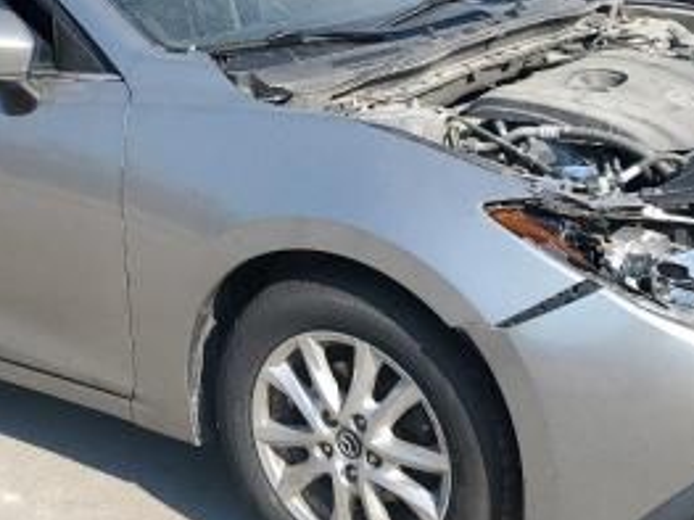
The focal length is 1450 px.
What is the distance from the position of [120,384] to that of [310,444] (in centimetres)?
60

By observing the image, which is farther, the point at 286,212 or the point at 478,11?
the point at 478,11

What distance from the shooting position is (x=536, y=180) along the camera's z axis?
9.98ft

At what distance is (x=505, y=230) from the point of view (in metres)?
2.95

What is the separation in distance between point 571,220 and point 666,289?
23 cm

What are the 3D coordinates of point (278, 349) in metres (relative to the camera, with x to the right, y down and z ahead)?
(-0.16, 0.20, 3.29)

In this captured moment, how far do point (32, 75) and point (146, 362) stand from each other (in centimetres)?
78

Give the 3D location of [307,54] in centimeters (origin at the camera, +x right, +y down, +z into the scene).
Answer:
(-10, -52, 361)

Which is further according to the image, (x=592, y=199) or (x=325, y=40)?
(x=325, y=40)

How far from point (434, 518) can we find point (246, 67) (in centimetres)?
116

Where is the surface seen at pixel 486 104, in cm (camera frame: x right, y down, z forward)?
(34, -37, 347)

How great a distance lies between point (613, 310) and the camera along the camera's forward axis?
2.86m

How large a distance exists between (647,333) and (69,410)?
218cm

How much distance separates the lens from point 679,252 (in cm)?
304

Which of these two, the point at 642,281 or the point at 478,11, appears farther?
the point at 478,11

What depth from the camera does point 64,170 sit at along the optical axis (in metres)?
3.54

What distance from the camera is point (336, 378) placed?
3256 mm

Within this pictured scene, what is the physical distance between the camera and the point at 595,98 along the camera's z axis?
11.7 feet

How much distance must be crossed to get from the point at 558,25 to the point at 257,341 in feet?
4.72

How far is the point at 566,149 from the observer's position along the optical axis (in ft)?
11.0

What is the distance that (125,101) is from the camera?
348cm
